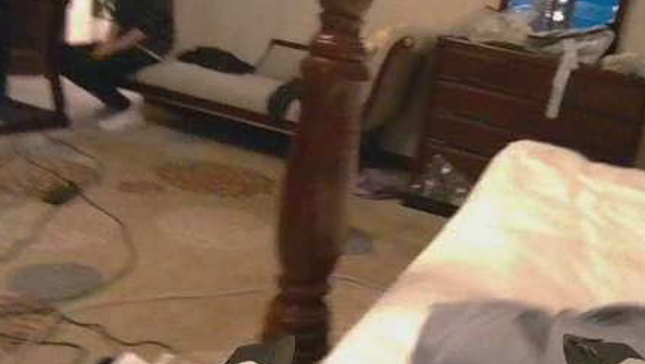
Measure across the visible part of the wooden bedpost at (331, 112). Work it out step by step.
Real size ≈ 7.3 cm
Endpoints: (302, 108), (359, 116)
Size in the image = √((359 - 302)² + (116 - 108)²) = 58 px
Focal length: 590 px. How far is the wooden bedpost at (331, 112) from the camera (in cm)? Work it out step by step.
Distance = focal length · real size / size in the image = 590 · 7.3 / 58 = 74.3 cm
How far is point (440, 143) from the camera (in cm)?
336.1
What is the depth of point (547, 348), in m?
0.362
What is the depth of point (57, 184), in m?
2.440
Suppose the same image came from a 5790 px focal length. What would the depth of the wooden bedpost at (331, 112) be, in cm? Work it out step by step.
Distance = focal length · real size / size in the image = 5790 · 7.3 / 58 = 728.7 cm
